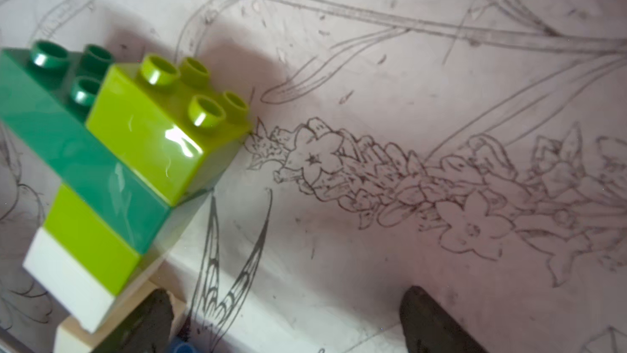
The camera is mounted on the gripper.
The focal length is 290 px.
[request] Relative to the gripper's current aim, how far over and up or down is the lime brick at (175, 128) (cm)? Round it. Leave out the unit. Use signs: + is right and down.
[reply] (-3, -6)
